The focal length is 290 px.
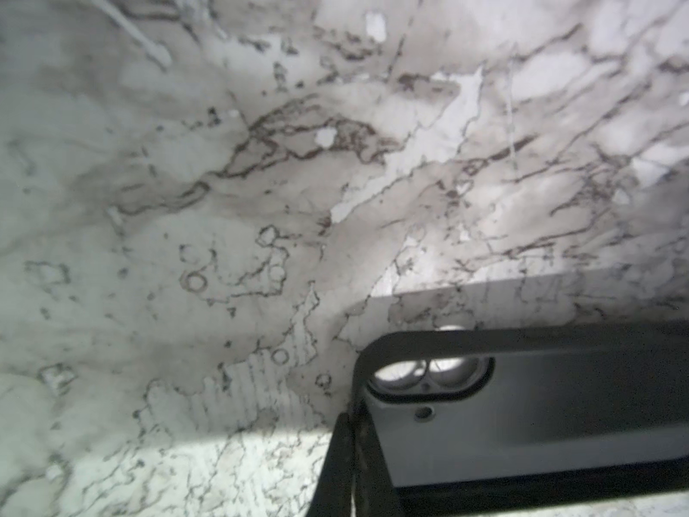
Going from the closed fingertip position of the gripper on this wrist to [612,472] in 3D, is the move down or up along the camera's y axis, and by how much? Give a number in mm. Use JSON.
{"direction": "down", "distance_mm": 36}

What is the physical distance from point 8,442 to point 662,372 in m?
0.216

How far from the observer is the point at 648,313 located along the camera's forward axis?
0.102 m

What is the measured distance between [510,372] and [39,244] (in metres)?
0.135

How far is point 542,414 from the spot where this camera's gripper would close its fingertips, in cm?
7.4

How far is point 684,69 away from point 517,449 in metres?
0.124

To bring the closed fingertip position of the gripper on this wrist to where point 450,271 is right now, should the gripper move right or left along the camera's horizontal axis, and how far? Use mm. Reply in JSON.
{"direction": "right", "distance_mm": 31}

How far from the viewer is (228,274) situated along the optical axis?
7.6cm

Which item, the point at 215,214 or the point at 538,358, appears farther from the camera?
the point at 538,358

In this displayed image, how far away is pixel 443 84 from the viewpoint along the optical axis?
0.069m

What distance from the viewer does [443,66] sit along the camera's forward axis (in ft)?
0.224

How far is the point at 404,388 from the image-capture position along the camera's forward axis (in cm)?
9.5

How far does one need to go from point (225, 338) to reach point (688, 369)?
0.549 feet

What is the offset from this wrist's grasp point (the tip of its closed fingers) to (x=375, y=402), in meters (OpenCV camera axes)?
(0.010, -0.009, 0.000)

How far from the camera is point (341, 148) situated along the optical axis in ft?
0.232

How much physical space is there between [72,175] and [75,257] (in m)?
0.018

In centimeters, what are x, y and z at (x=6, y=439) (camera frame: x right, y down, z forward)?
(-9.6, 4.8, 8.2)

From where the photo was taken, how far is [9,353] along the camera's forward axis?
75mm

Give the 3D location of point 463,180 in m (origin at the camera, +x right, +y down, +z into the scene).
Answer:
(0.032, -0.019, 0.077)

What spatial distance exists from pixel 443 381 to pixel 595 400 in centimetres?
6.3

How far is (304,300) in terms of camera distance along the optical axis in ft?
0.267

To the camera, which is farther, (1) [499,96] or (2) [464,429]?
(2) [464,429]

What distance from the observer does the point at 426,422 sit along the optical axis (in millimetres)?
100

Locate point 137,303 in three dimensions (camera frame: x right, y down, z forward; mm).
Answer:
(-54, 11, 75)
